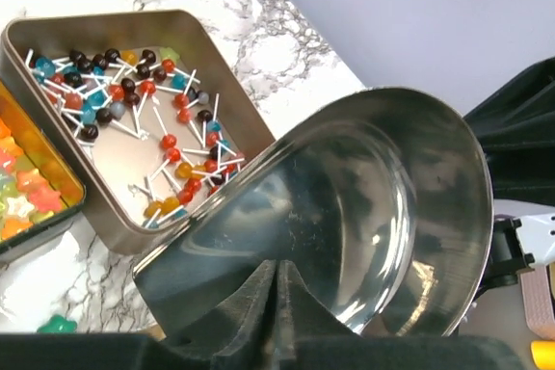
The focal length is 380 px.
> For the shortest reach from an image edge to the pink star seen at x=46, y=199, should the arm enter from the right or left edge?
Left.
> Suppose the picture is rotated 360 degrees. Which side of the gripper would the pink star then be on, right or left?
Left.
